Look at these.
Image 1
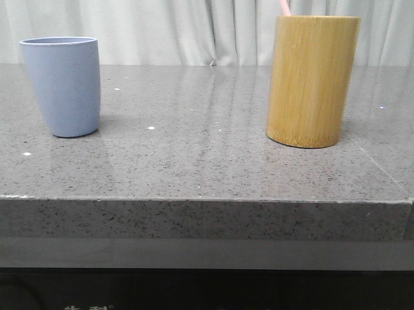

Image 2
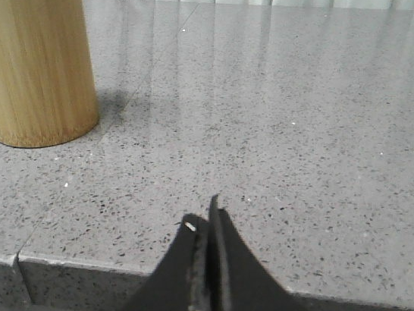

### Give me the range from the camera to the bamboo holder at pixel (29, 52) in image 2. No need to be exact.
23 centimeters

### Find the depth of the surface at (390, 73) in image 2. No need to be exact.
41 centimeters

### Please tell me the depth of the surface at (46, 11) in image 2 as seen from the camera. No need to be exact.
23 centimeters

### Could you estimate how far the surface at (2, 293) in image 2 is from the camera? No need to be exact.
20 centimeters

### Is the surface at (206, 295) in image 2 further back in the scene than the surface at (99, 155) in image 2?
No

